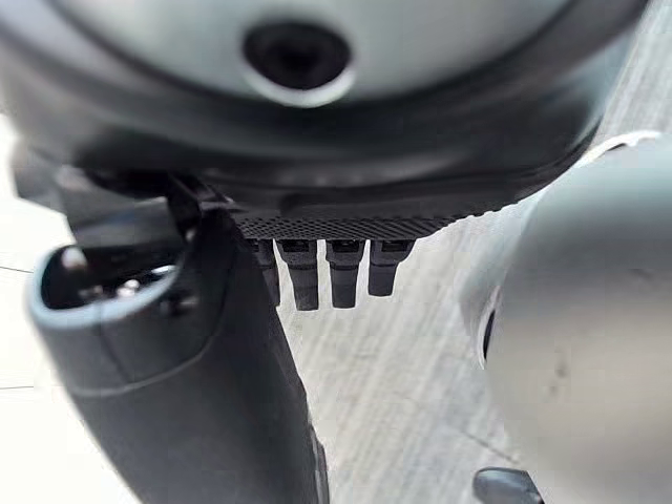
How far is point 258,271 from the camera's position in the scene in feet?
0.222

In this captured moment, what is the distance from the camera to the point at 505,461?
59.1 cm

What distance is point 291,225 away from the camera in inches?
3.44

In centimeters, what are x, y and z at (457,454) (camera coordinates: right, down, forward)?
(24.3, 38.1, 63.3)

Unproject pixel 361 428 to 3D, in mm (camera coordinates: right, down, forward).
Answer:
(62, 391, 749)

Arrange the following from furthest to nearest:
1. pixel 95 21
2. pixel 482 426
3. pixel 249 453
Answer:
pixel 482 426 > pixel 249 453 > pixel 95 21

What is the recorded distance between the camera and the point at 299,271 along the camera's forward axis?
6.05 inches

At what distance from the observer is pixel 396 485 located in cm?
69.1

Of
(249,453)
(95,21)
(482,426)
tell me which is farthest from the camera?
(482,426)

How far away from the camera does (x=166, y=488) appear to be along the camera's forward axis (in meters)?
0.057

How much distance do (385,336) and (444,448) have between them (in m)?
0.249

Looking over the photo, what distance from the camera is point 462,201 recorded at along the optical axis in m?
0.075

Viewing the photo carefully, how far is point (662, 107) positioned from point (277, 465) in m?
0.833

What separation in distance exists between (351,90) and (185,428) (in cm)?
6.3

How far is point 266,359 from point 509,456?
0.707 m

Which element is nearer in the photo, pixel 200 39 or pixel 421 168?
pixel 200 39

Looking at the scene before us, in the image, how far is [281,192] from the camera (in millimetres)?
67

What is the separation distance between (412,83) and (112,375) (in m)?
0.066

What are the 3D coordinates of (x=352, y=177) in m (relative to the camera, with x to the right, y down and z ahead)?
(0.003, -0.017, 0.062)

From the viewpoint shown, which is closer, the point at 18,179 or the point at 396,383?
the point at 18,179

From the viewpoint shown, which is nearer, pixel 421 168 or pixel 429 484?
pixel 421 168

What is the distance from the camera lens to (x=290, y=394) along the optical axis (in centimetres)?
7.3

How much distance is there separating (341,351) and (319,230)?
2.437ft
